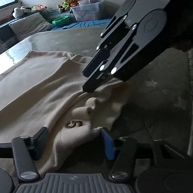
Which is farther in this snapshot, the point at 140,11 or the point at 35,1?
the point at 35,1

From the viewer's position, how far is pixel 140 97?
21.8 centimetres

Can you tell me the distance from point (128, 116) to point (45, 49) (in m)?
0.382

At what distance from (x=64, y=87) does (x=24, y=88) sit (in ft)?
0.336

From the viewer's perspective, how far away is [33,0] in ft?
7.895

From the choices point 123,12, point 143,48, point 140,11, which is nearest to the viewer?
point 143,48

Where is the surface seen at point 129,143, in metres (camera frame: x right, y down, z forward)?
(0.023, 0.032, 0.102)

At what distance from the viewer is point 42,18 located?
2181 mm

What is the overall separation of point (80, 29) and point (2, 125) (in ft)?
1.634

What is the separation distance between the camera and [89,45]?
40.9 cm

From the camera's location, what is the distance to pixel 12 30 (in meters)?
1.882

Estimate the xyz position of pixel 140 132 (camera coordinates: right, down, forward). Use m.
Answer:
(0.052, 0.041, 0.172)

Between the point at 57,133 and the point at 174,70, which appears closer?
the point at 57,133

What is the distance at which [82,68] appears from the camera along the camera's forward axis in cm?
28.8

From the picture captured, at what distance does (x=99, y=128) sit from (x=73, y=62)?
0.553 feet

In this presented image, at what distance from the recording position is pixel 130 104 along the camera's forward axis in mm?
211

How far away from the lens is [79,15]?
6.539 feet
